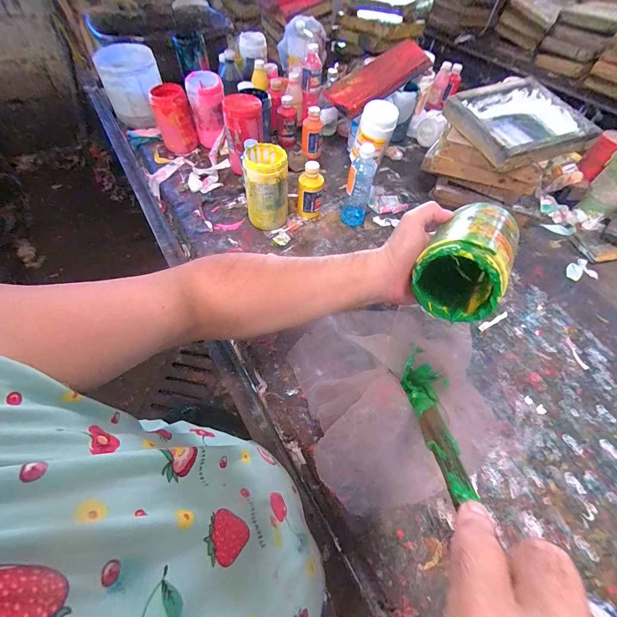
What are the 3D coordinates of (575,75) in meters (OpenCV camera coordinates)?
(1.244, -1.085, 1.453)

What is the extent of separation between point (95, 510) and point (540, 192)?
118.5 cm

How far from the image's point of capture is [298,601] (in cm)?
30.7

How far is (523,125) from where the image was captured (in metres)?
0.806

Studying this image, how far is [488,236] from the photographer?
1.072 feet

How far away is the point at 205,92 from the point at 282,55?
666 mm

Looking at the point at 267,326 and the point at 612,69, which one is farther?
the point at 612,69

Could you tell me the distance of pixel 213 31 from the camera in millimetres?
1224

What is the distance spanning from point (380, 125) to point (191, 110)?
531 mm

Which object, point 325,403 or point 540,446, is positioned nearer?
point 325,403

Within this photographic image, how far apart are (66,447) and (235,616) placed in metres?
0.181

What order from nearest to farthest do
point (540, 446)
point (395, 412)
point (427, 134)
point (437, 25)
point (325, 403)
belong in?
point (395, 412) → point (325, 403) → point (540, 446) → point (427, 134) → point (437, 25)

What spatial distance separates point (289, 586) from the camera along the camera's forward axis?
0.298 m

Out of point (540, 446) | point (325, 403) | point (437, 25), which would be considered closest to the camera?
point (325, 403)

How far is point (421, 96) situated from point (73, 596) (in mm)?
1360

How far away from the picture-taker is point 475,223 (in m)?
0.350

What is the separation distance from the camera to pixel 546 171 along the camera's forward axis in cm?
100.8

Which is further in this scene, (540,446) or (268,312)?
(540,446)

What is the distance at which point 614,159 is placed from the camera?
83.9cm

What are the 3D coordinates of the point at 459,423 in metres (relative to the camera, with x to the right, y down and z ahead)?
(0.250, 0.190, 0.518)

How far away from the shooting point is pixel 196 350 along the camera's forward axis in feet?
2.153

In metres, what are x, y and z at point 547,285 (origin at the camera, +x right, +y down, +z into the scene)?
(0.566, -0.056, 0.741)

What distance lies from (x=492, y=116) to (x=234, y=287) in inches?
33.98
